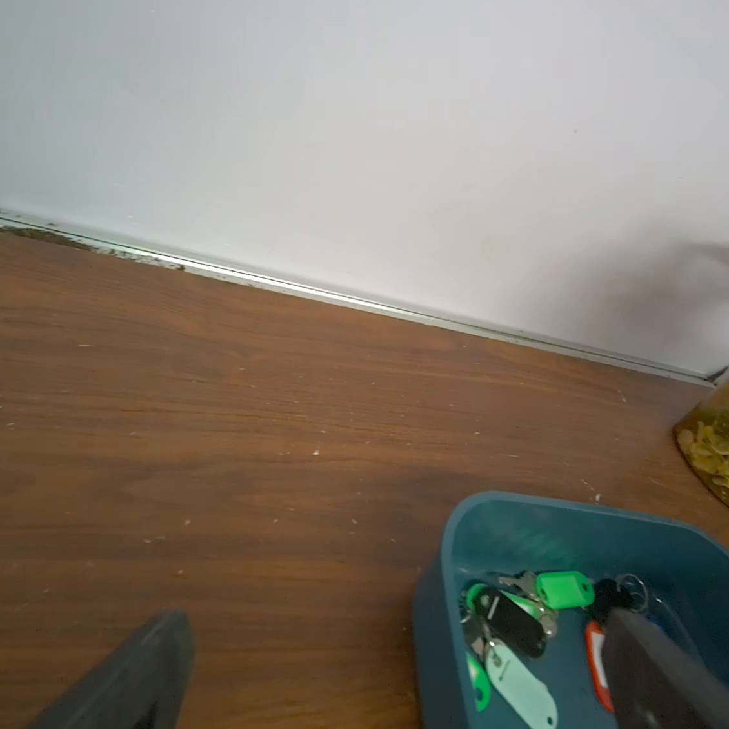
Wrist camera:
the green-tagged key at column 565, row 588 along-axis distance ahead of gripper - 0.143 m
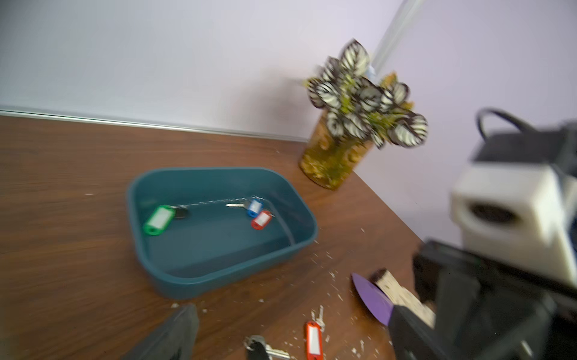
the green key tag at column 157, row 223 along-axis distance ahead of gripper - 0.167 m
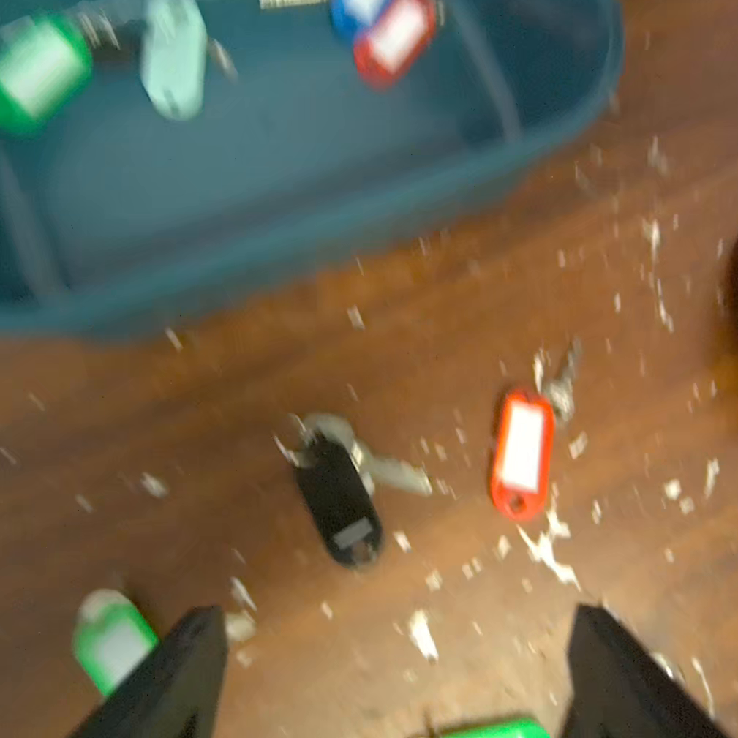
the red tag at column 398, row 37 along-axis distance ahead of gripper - 0.198 m
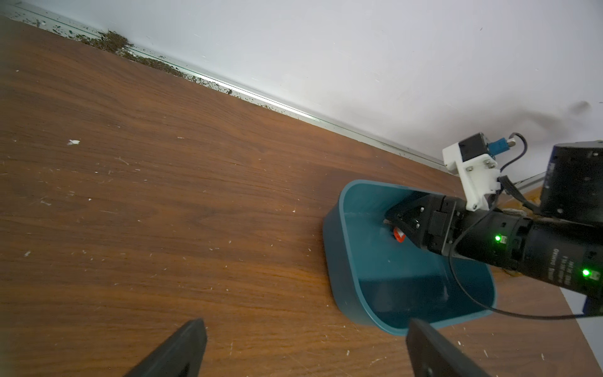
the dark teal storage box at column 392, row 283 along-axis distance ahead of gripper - 0.160 m
